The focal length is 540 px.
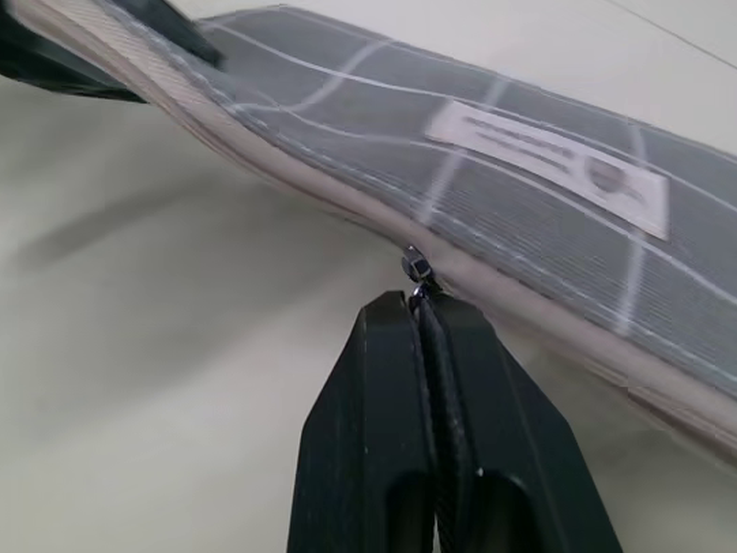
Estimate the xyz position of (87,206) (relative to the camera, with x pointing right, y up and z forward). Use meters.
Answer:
(-0.092, 0.023, 0.175)

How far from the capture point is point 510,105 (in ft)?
0.456

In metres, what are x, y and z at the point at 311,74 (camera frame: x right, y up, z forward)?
(-0.015, 0.053, 0.140)

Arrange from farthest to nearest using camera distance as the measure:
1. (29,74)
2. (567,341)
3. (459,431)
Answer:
(29,74) > (567,341) > (459,431)

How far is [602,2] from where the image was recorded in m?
0.273

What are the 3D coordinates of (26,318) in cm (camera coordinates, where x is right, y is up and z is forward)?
(-9.7, -1.2, 15.1)

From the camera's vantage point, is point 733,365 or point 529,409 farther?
point 733,365

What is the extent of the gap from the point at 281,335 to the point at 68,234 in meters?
0.081

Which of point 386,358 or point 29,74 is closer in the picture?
point 386,358

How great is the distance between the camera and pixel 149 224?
0.170 meters

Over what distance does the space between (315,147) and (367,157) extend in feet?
0.035

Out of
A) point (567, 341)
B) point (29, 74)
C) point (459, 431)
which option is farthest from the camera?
point (29, 74)

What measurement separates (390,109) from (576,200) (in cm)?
4.7

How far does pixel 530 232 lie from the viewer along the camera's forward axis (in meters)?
0.099

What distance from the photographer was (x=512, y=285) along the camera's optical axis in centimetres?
9.1

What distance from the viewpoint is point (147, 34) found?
97 mm

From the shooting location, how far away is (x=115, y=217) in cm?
17.2

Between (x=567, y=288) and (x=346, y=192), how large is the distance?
0.136ft

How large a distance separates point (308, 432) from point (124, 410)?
0.089 metres

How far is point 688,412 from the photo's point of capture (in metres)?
0.089

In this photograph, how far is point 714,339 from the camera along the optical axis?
0.095 m

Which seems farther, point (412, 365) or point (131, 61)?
point (131, 61)

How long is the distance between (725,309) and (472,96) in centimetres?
7.6
